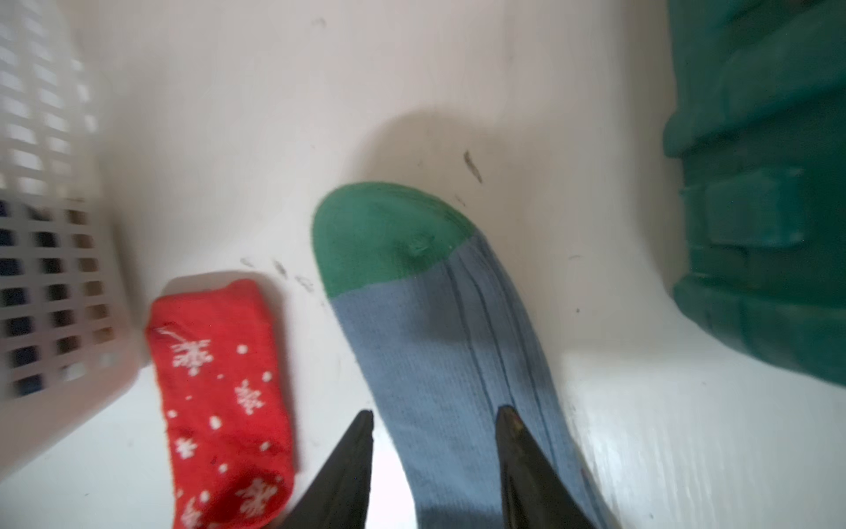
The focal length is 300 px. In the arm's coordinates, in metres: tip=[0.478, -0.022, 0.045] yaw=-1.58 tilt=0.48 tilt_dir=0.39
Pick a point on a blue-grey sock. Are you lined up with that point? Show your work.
Blue-grey sock: at (435, 329)
Spot straight below the gripper: (439, 396)
Offset right in the image ≈ -0.001 m
Offset up in the image ≈ 0.025 m
Image right, in the arm's axes = (cos(yaw), sin(yaw)) = (cos(-1.58), sin(-1.58)) = (-0.009, -1.000)
Image up, in the arm's axes = (-sin(yaw), cos(yaw)) = (1.000, -0.009)
Move = offset right × image right + offset up × image up = -0.001 × (-0.009, -1.000) + 0.025 × (1.000, -0.009) = (0.025, 0.001) m
Target = tip + move = (0.478, -0.022) + (0.025, 0.001) = (0.503, -0.021) m
Length of the move = √(0.025² + 0.001²) = 0.025 m
Lined up (within 0.02 m)? 0.025 ≥ 0.02, so no
